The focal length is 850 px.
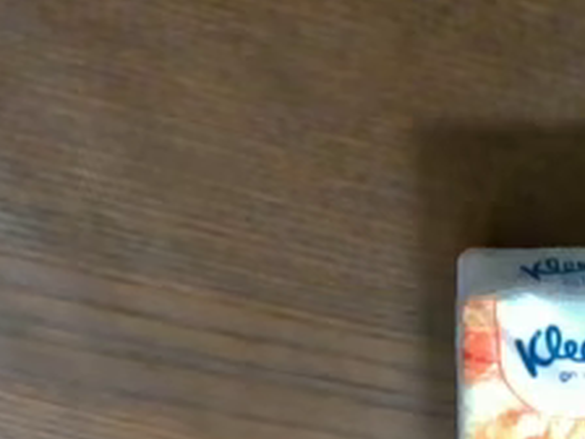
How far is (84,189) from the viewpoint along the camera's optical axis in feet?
0.613

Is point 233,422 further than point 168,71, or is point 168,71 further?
point 233,422

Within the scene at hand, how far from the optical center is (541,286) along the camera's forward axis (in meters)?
0.151

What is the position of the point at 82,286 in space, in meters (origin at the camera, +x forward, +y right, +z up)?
(0.195, -0.045, -0.015)

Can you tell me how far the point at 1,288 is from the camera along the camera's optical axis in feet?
0.650

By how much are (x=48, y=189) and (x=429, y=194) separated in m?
0.080

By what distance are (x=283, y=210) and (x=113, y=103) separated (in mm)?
40

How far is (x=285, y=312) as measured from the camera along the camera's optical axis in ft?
0.621

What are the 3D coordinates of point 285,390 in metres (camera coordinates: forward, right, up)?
(0.196, -0.001, -0.039)

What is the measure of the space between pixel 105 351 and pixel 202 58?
7.1 cm

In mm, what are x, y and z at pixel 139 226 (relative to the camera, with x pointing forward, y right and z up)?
(188, -32, -2)

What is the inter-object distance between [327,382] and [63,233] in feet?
0.217

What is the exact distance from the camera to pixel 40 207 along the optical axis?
19.0cm

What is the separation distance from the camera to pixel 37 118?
0.183 meters

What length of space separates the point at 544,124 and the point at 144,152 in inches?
3.23

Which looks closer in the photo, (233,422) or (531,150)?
(531,150)

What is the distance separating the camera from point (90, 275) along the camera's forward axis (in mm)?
194

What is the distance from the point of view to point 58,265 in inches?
7.63

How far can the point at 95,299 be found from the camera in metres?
0.195
